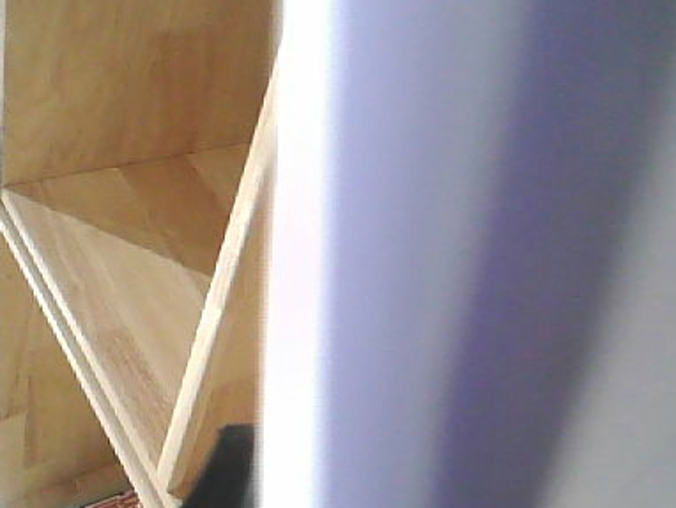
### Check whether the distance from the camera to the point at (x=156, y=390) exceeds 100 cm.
no

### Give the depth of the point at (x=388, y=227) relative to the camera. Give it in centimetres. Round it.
6 cm

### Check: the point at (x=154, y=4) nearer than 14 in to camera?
no

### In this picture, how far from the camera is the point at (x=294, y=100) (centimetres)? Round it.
7 cm

